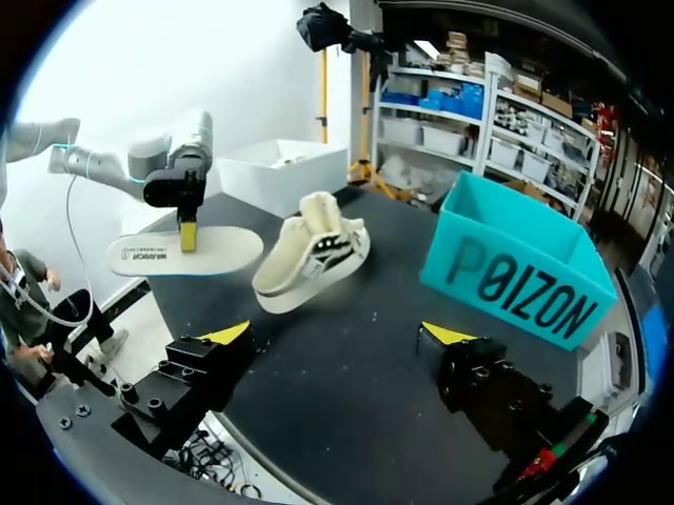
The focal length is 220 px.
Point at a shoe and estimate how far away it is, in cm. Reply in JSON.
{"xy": [321, 246], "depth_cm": 35.2}
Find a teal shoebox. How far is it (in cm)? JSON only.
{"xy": [507, 255], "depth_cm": 26.4}
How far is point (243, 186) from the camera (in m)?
0.632
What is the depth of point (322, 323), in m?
0.334
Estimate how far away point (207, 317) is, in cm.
32.9
